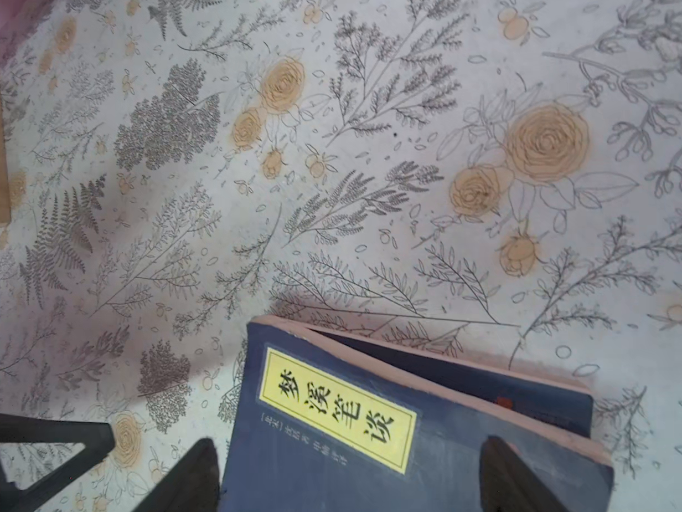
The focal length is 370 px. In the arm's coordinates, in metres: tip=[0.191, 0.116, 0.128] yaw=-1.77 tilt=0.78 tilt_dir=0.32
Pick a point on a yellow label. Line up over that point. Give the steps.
Yellow label: at (364, 420)
Spot straight below the gripper: (429, 398)
Offset right in the picture ~ -0.035 m
Offset up in the picture ~ -0.013 m
Picture right, in the arm's axes = (cos(yaw), sin(yaw)) = (cos(-1.77), sin(-1.77)) = (-0.198, -0.980)
Picture up, in the arm's axes = (-sin(yaw), cos(yaw)) = (0.980, -0.198)
Move = offset right * picture right + offset up * picture up = -0.035 * (-0.198, -0.980) + (-0.013) * (0.980, -0.198) = (-0.006, 0.037) m
Goal = tip + move = (0.191, 0.116) + (-0.006, 0.037) = (0.185, 0.153) m
Length of the move = sqrt((-0.006)**2 + 0.037**2) = 0.037 m
Lined up before moving (within 0.02 m)? 0.037 >= 0.02, so no
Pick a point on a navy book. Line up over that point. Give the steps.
Navy book: at (350, 503)
Spot straight below the gripper: (429, 398)
Offset right in the picture ~ -0.046 m
Offset up in the picture ~ -0.052 m
Picture right, in the arm's axes = (cos(yaw), sin(yaw)) = (cos(-1.77), sin(-1.77)) = (-0.198, -0.980)
Picture up, in the arm's axes = (-sin(yaw), cos(yaw)) = (0.980, -0.198)
Move = offset right * picture right + offset up * picture up = -0.046 * (-0.198, -0.980) + (-0.052) * (0.980, -0.198) = (-0.042, 0.055) m
Goal = tip + move = (0.191, 0.116) + (-0.042, 0.055) = (0.149, 0.171) m
Length of the move = sqrt((-0.042)**2 + 0.055**2) = 0.069 m
Lined up before moving (within 0.02 m)? 0.069 >= 0.02, so no
